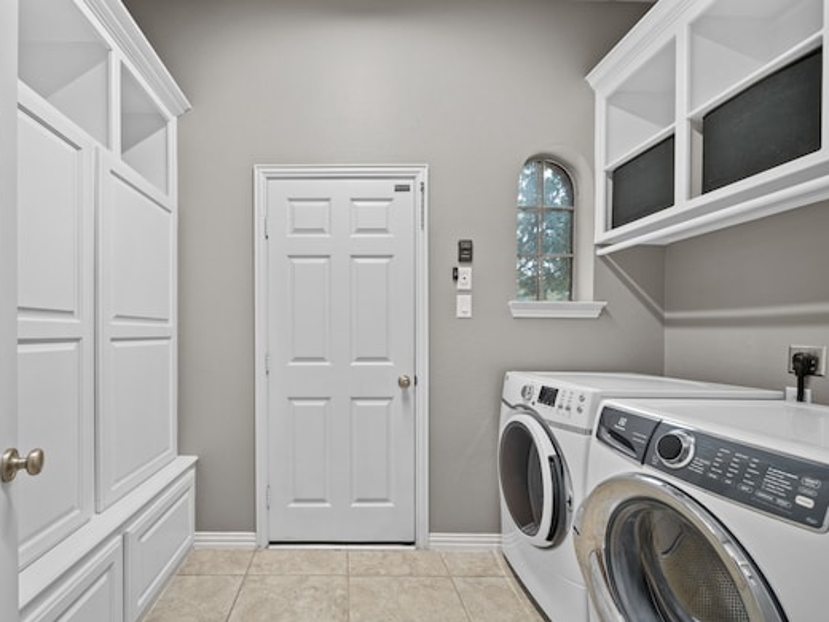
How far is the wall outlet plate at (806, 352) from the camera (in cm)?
157.8
